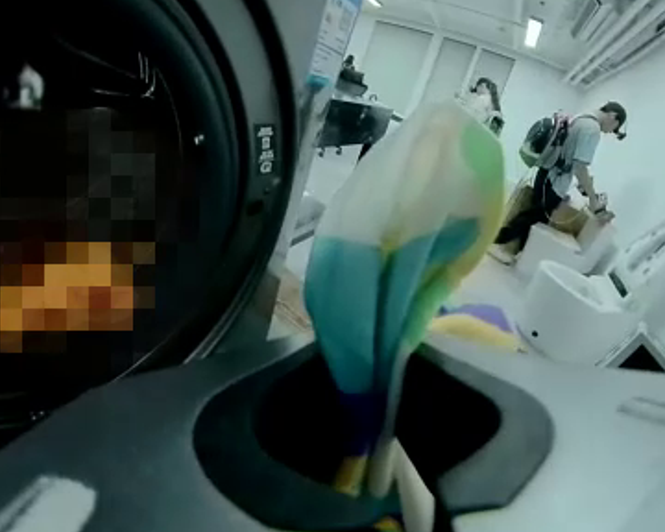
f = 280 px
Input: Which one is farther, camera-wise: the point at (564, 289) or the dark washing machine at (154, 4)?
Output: the point at (564, 289)
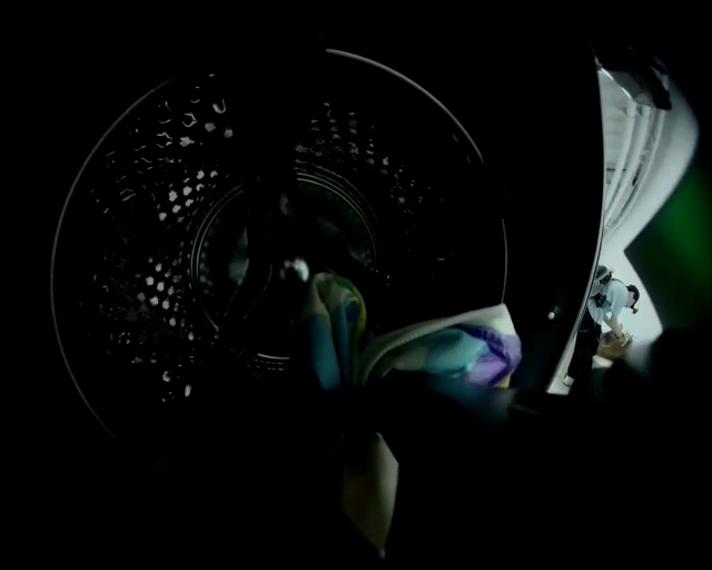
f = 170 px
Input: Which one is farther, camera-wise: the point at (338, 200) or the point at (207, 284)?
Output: the point at (338, 200)
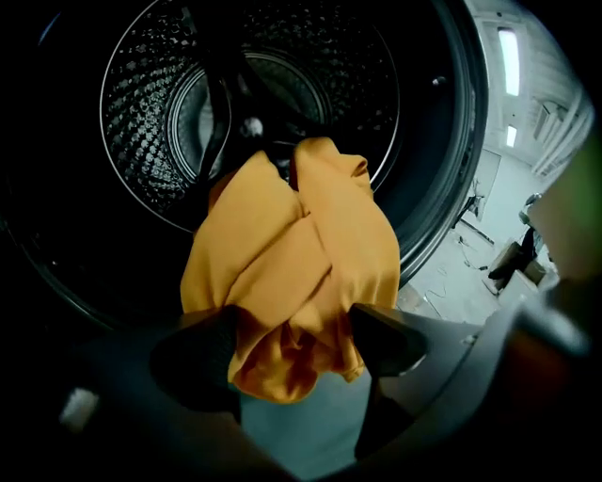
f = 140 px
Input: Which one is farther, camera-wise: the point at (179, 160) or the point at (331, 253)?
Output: the point at (179, 160)
